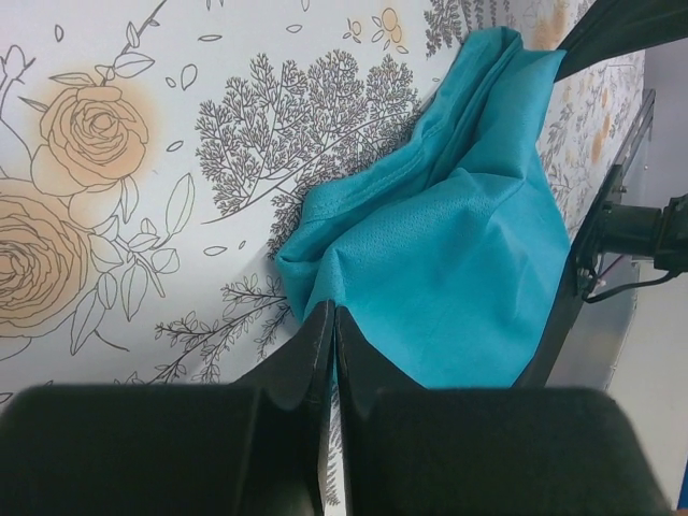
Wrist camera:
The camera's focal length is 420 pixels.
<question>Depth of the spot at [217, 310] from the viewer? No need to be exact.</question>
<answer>I'd estimate 6 inches.</answer>
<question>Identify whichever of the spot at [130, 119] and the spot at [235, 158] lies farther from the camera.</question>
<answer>The farther one is the spot at [235, 158].</answer>
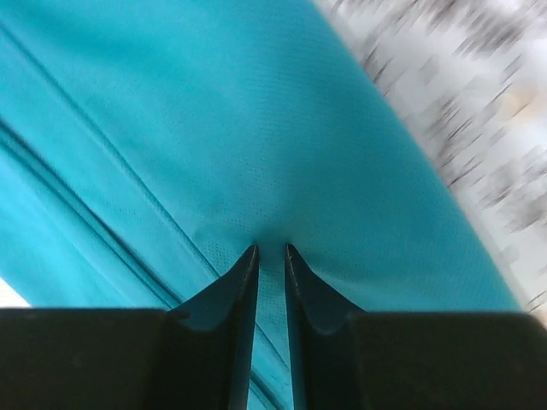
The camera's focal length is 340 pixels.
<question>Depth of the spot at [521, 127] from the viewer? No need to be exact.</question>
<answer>I'd estimate 4 inches.</answer>
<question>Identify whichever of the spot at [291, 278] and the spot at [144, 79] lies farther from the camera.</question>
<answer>The farther one is the spot at [144, 79].</answer>
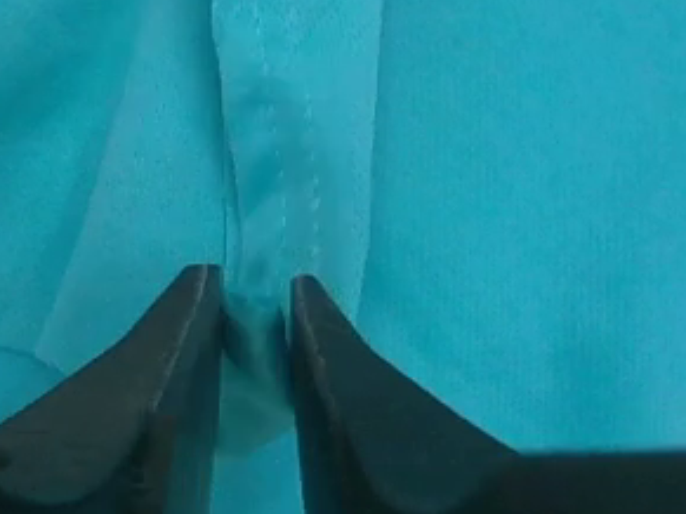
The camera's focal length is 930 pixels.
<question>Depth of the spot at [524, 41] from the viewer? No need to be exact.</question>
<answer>I'd estimate 8 inches.</answer>
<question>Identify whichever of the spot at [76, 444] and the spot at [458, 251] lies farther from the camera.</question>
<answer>The farther one is the spot at [458, 251].</answer>
